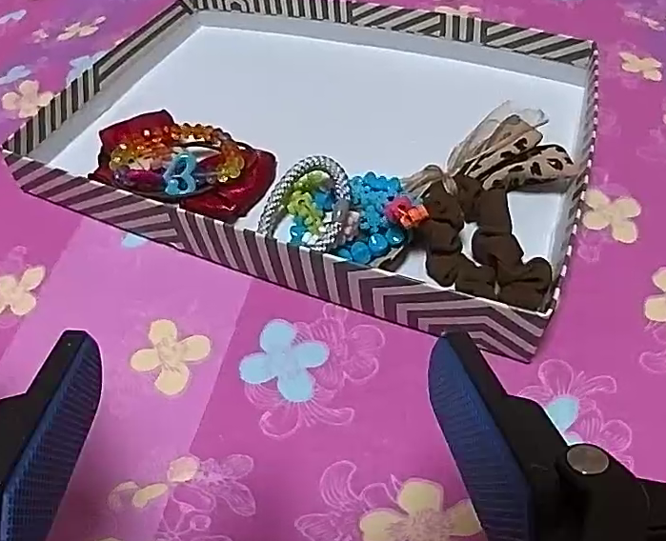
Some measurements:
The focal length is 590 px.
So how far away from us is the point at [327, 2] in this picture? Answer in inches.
16.0 in
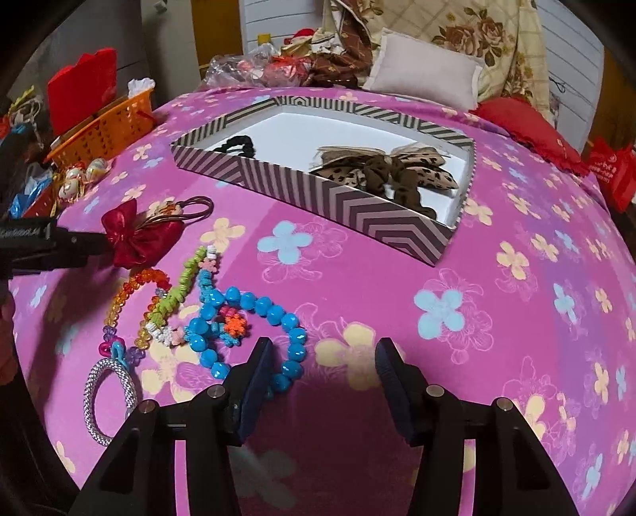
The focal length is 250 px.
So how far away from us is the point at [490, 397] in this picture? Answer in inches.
4.1 in
